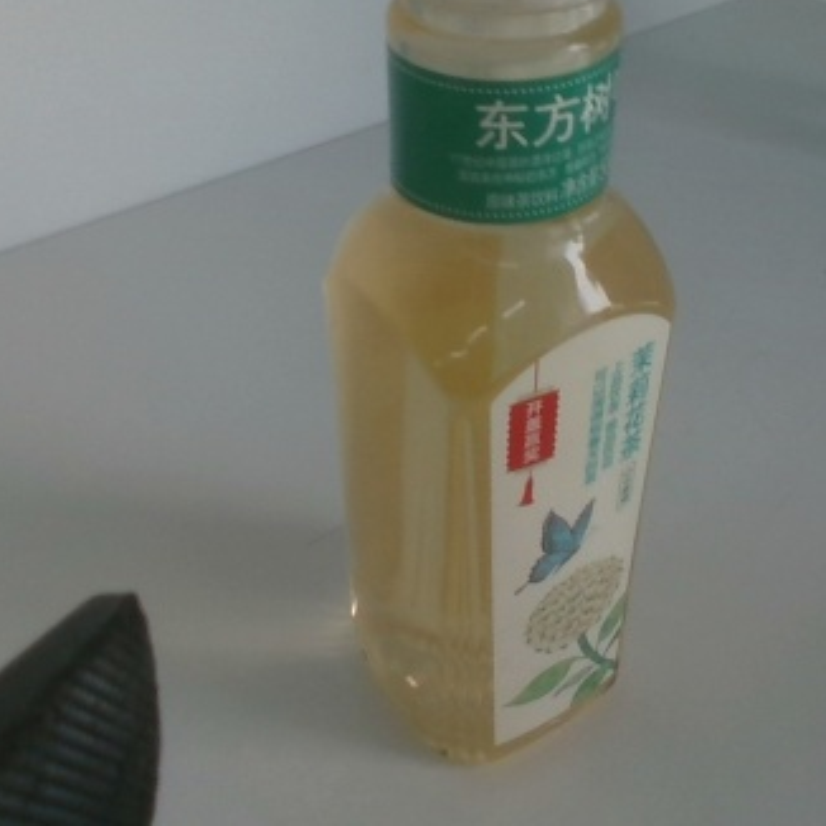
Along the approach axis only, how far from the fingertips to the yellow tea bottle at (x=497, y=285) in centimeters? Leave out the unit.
9.1
